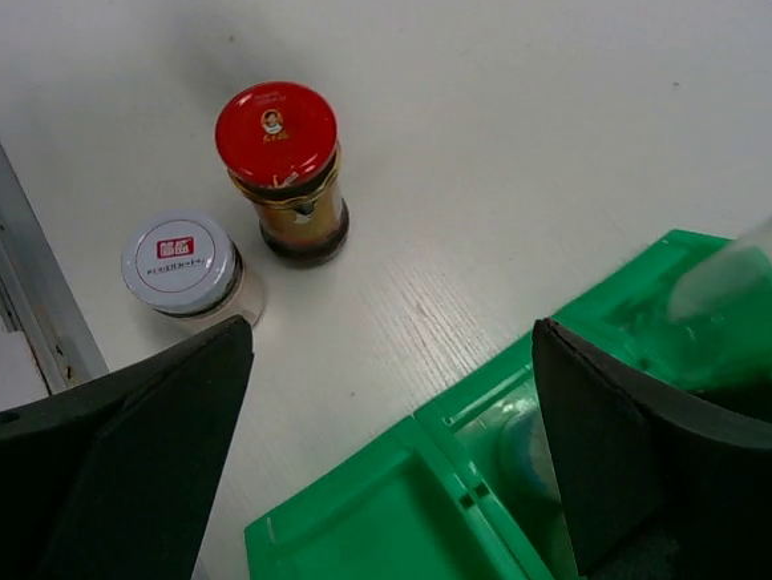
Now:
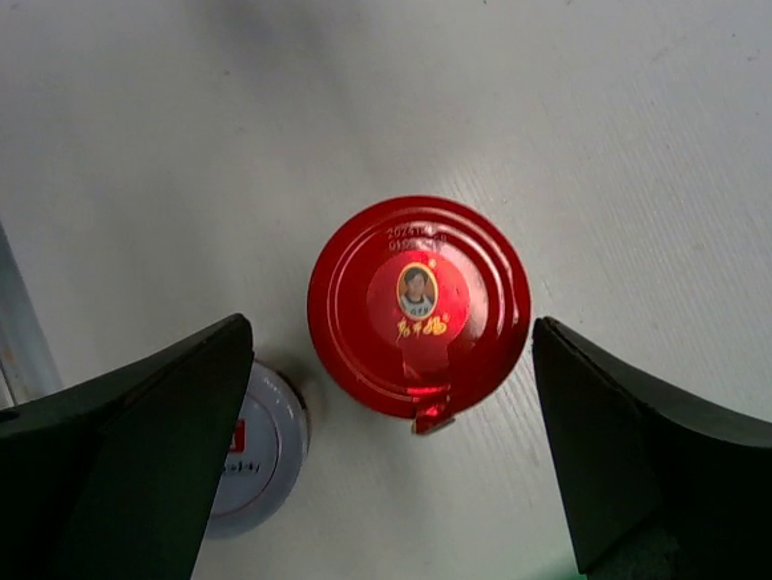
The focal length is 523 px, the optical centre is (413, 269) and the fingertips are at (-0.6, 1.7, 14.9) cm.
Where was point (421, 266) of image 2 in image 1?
[273, 110]
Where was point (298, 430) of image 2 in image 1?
[228, 245]
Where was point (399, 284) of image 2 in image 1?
[262, 119]
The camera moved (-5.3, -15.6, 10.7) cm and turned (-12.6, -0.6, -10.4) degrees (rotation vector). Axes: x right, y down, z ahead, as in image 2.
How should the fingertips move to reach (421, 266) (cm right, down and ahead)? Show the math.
In image 1: (273, 110)
Lens distortion: small
Without the rotation = (273, 110) rotated by (12.6, 0.6, 10.4) degrees = (310, -52)
Parallax in y = -52 - 266 = -318 px
Pixels from centre = -52 - 269 = -321 px
Depth = (focal length * move down - pixels from centre * move ahead) / parallax = (523 * (-15.6) - (-321) * 10.7) / (-318) = (-8158.8 - (-3434.7)) / (-318) = -4724.1 / (-318) = 14.9 cm
Right of the camera = (x - centre x) * depth / focal length = (421 - 413) * 14.9 / 523 = 0.2 cm
Down from the camera = (y - centre y) * depth / focal length = (266 - 269) * 14.9 / 523 = -0.1 cm
From the fingertips = (right, down, depth) - fingertips = (0.2, -0.1, 14.9) - (-0.6, 1.7, 14.9) = (0.8, -1.8, 0.0) cm
Between the fingers? maybe
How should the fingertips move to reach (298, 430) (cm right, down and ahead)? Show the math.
In image 1: (228, 245)
Lens distortion: small
Without the rotation = (228, 245) rotated by (12.6, 0.6, 10.4) degrees = (245, 93)
Parallax in y = 93 - 430 = -337 px
Pixels from centre = 93 - 269 = -176 px
Depth = (focal length * move down - pixels from centre * move ahead) / parallax = (523 * (-15.6) - (-176) * 10.7) / (-337) = (-8158.8 - (-1883.2)) / (-337) = -6275.6 / (-337) = 18.6 cm
Right of the camera = (x - centre x) * depth / focal length = (298 - 413) * 18.6 / 523 = -4.1 cm
Down from the camera = (y - centre y) * depth / focal length = (430 - 269) * 18.6 / 523 = 5.7 cm
From the fingertips = (right, down, depth) - fingertips = (-4.1, 5.7, 18.6) - (-0.6, 1.7, 14.9) = (-3.5, 4.0, 3.7) cm
Between the fingers? no
